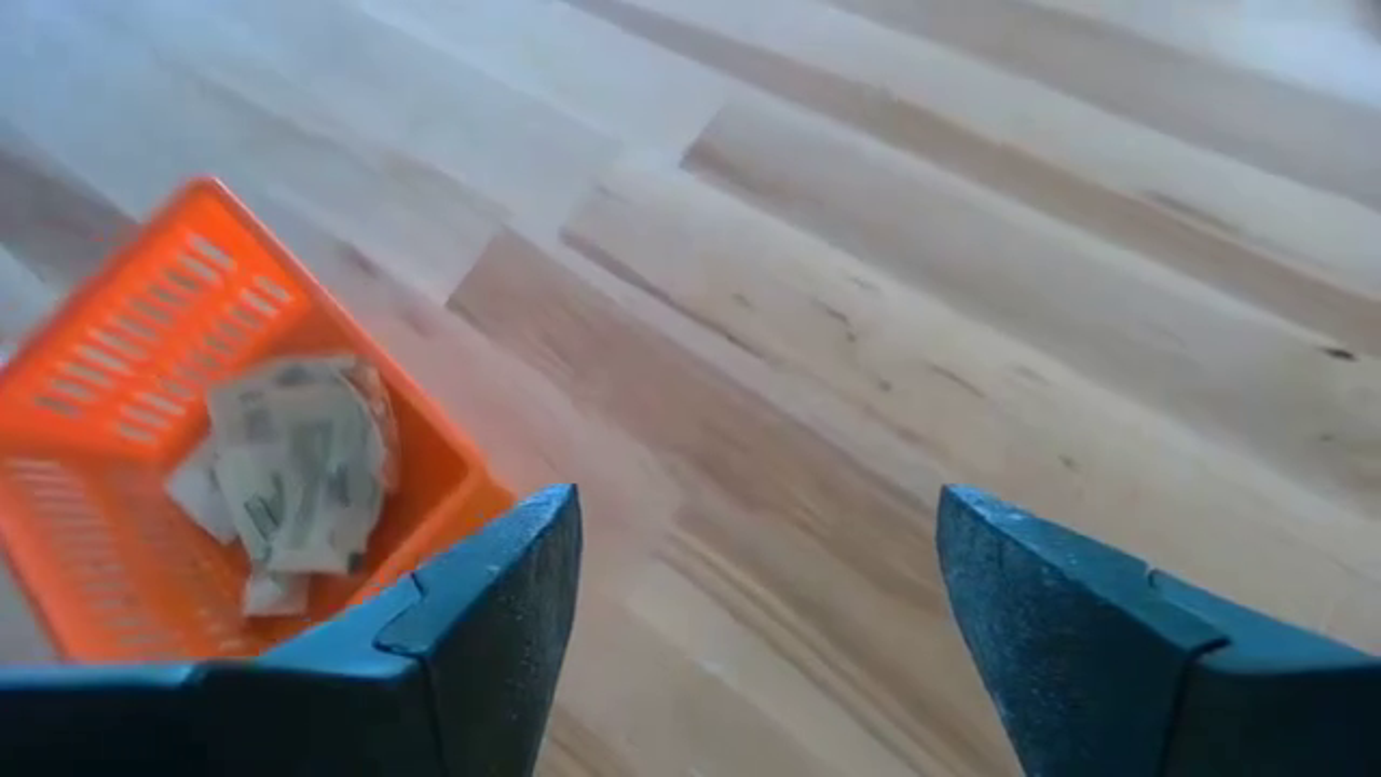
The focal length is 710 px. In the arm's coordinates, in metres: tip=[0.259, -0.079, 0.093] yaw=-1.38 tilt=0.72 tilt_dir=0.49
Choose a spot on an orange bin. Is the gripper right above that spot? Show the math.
Orange bin: pixel (203, 303)
Spot straight below the gripper: (826, 567)
Gap right in the picture ≈ -0.206 m
Gap up in the picture ≈ 0.089 m
Picture right, in the arm's axes = (cos(yaw), sin(yaw)) = (cos(-1.38), sin(-1.38)) = (0.190, -0.982)
Picture up, in the arm's axes = (-sin(yaw), cos(yaw)) = (0.982, 0.190)
Move = gap right × picture right + gap up × picture up = -0.206 × (0.190, -0.982) + 0.089 × (0.982, 0.190) = (0.048, 0.219) m
New position = tip + move = (0.259, -0.079) + (0.048, 0.219) = (0.307, 0.140) m
Distance to move = √(0.048² + 0.219²) = 0.224 m
Lined up (within 0.02 m)? 0.224 ≥ 0.02, so no
